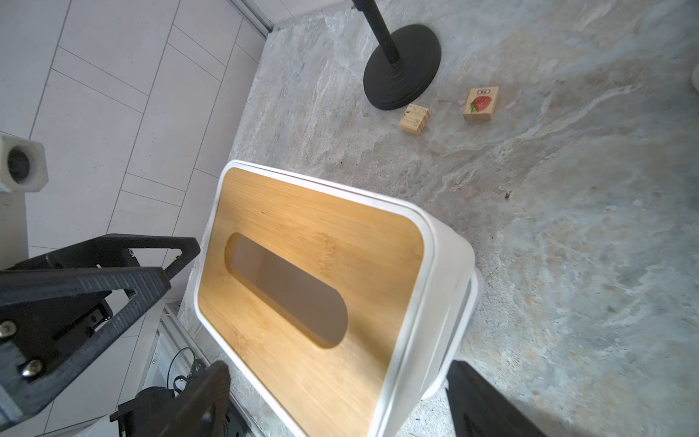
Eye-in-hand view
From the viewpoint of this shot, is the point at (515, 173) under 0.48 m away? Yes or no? Yes
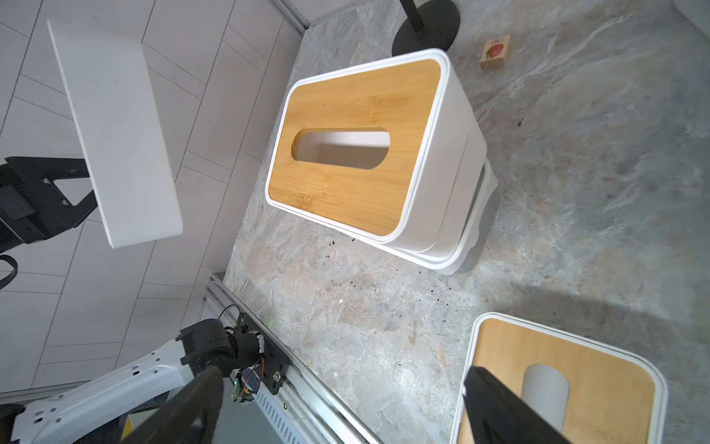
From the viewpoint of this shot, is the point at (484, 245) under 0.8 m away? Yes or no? Yes
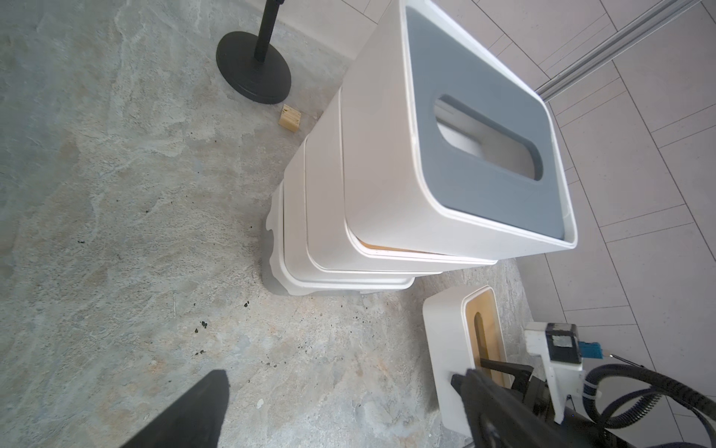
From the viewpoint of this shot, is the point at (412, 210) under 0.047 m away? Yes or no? No
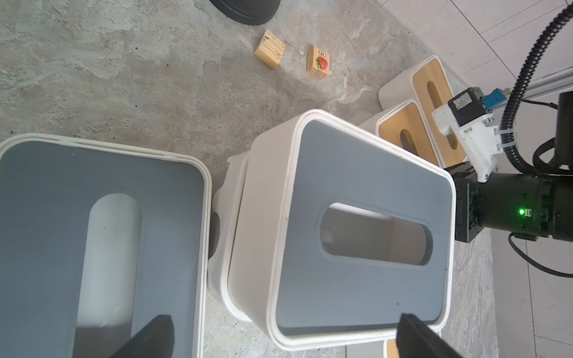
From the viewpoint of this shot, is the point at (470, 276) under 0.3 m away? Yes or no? No
